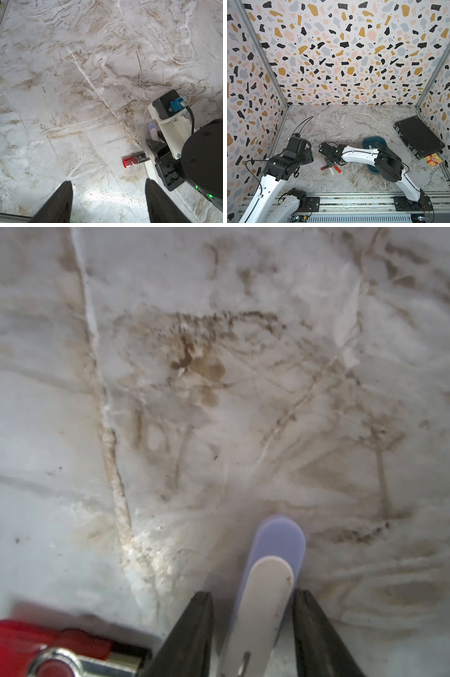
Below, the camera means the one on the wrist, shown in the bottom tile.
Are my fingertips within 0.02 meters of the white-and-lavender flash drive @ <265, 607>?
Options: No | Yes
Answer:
Yes
